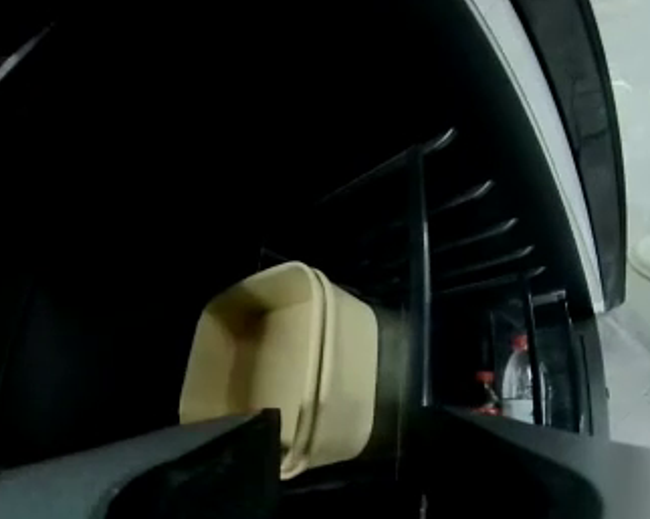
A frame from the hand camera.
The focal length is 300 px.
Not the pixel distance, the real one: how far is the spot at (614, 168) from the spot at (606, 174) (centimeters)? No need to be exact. 1 cm.
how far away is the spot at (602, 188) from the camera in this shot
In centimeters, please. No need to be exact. 24 cm.
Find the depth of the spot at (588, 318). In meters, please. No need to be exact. 0.54 m.
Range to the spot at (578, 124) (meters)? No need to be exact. 0.18 m.
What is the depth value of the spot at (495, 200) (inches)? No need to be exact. 10 in.
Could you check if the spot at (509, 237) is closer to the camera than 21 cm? Nope.
